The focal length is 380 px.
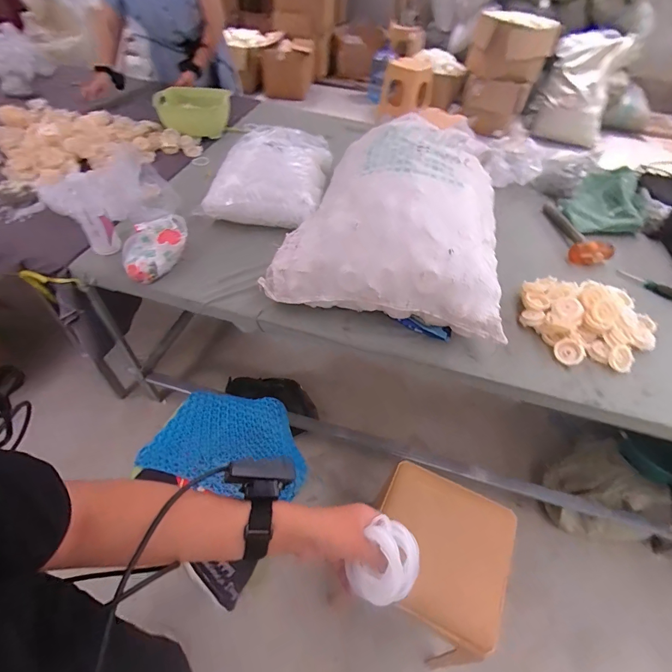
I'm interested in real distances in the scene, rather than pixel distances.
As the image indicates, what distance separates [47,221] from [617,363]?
155.9cm

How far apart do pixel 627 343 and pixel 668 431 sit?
7.90 inches

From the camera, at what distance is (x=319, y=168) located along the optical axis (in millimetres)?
1083

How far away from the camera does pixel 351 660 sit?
1055 mm

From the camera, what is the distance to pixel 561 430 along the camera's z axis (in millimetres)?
1349

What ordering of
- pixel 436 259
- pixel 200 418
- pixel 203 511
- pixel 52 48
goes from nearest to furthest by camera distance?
1. pixel 203 511
2. pixel 436 259
3. pixel 200 418
4. pixel 52 48

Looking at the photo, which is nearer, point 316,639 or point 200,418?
point 200,418

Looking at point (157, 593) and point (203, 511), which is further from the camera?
point (157, 593)

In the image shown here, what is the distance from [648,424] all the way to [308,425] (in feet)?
3.00

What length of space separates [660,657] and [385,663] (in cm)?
88.9

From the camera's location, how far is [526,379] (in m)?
0.77

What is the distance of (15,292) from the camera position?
144.7 centimetres

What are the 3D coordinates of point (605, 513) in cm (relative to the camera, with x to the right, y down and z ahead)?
(81.3, 53.6, 112.2)

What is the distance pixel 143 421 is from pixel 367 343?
104.7cm

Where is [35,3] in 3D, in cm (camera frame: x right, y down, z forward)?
(-141.1, -155.9, 179.3)

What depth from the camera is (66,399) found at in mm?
1399

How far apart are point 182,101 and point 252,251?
86.3cm

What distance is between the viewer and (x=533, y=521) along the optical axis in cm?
124.5

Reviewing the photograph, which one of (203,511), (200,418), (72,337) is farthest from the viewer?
(72,337)

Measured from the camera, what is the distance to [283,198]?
1034 mm

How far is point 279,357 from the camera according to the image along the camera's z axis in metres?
1.49

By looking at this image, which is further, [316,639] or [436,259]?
[316,639]

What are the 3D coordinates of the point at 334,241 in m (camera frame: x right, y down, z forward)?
(-0.004, -0.192, 0.769)
